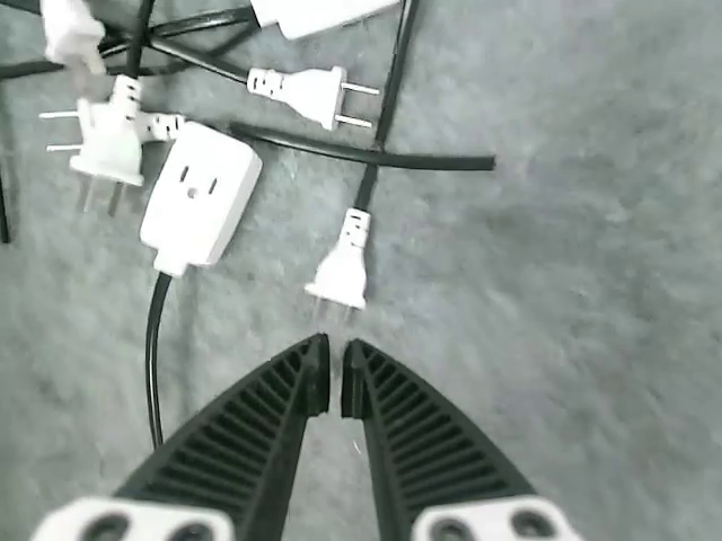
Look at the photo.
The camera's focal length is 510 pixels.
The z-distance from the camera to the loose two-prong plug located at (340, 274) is two hundred six millimetres.
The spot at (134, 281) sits two hundred twenty millimetres from the camera.
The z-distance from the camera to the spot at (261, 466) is eighty-seven millimetres.
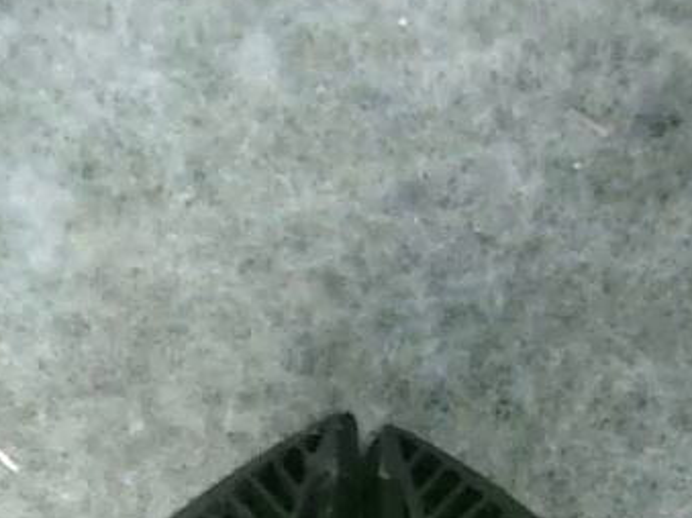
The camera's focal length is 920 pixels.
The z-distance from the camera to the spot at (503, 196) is one hundred twenty-five millimetres.
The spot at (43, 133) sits one hundred twenty-eight millimetres from the camera.
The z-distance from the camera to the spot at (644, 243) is one hundred twenty-four millimetres.
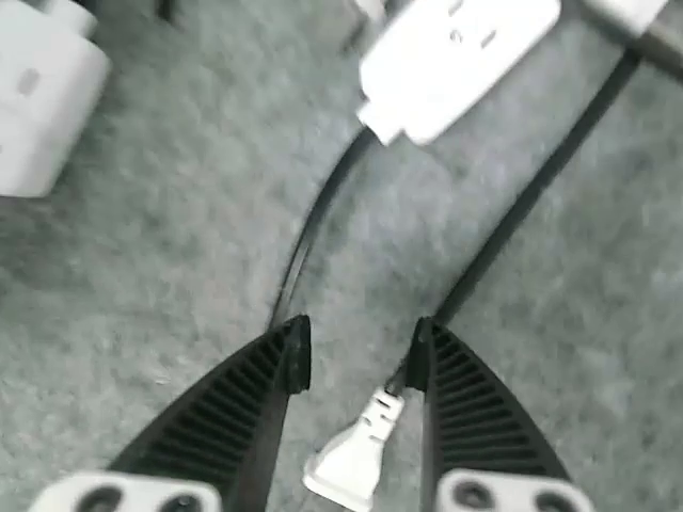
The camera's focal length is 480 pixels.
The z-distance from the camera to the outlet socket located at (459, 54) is one hundred thirty-five millimetres.
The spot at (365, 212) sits one hundred fifty-nine millimetres from the camera.
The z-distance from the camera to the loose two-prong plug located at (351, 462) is one hundred sixty-nine millimetres.
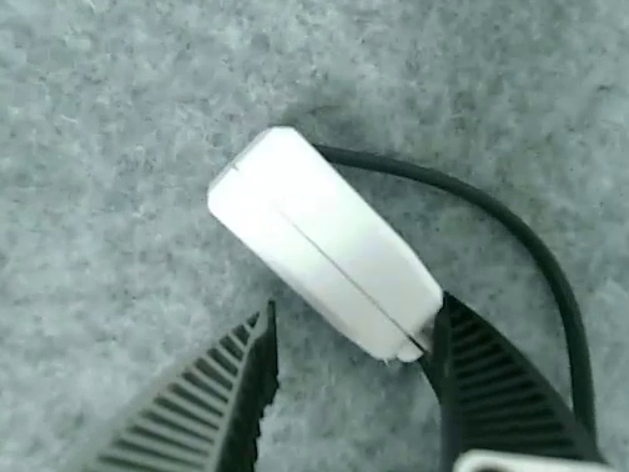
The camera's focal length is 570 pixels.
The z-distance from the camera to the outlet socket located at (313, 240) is one hundred twelve millimetres.
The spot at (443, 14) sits one hundred thirty millimetres from the camera.
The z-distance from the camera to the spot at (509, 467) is seventy-four millimetres.
